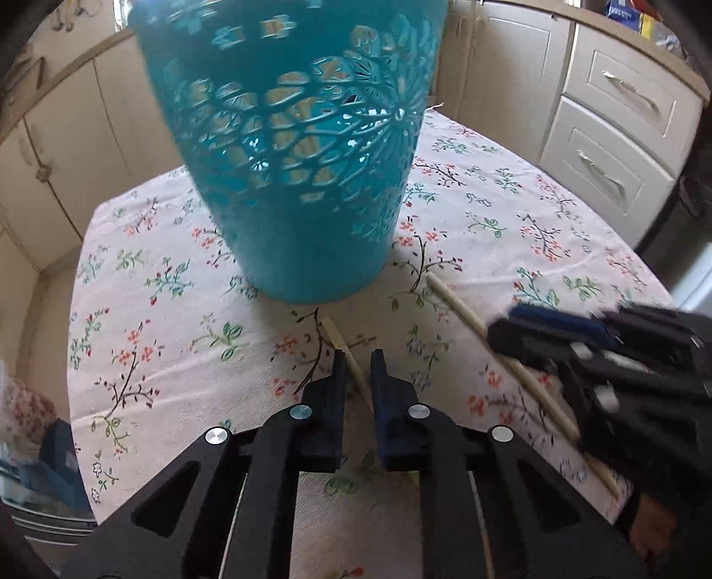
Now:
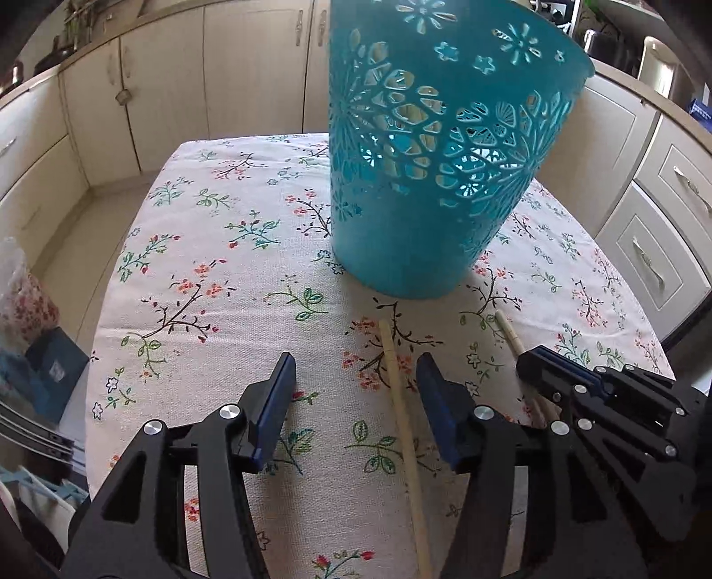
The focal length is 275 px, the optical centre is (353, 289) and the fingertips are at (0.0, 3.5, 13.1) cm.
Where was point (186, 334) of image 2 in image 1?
[136, 404]
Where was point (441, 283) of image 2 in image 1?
[355, 274]
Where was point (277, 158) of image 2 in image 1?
[180, 192]
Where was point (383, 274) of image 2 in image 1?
[290, 286]
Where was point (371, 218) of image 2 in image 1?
[253, 236]
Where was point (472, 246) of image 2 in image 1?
[372, 227]
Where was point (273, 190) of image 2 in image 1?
[180, 229]
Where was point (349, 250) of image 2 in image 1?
[253, 271]
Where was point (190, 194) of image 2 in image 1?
[110, 261]
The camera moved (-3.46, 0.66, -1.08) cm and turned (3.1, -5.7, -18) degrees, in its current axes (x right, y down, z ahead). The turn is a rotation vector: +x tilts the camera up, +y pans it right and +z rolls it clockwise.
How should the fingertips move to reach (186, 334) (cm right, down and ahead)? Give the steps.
Same point in image 1: (136, 404)
Lens distortion: too large to triangulate
Estimated depth ~ 12.7 cm
Right of the camera ~ -9.0 cm
Down from the camera ~ 2.4 cm
Offset = (right, down, depth) - fingertips = (-9.0, 2.4, 12.7) - (0.0, 3.5, 13.1) = (-9.0, -1.1, -0.4) cm
Between the fingers? no
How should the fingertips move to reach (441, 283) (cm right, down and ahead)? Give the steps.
Same point in image 1: (355, 274)
Lens distortion: small
Without the rotation = (355, 274) rotated by (-3.1, 5.7, 18) degrees = (384, 294)
Disparity in x = 384 - 441 = -57 px
Pixels from centre = 384 - 353 = 31 px
Depth = (focal length * move right - pixels from centre * move ahead) / disparity = (275 * (-3.46) - 31 * (-1.08)) / (-57) = (-951.5 - (-33.48)) / (-57) = -918.02 / (-57) = 16.1 cm
Right of the camera ~ 5.3 cm
Down from the camera ~ -0.4 cm
Offset = (right, down, depth) - fingertips = (5.3, -0.4, 16.1) - (0.0, 3.5, 13.1) = (5.3, -3.9, 3.0) cm
Between the fingers? no
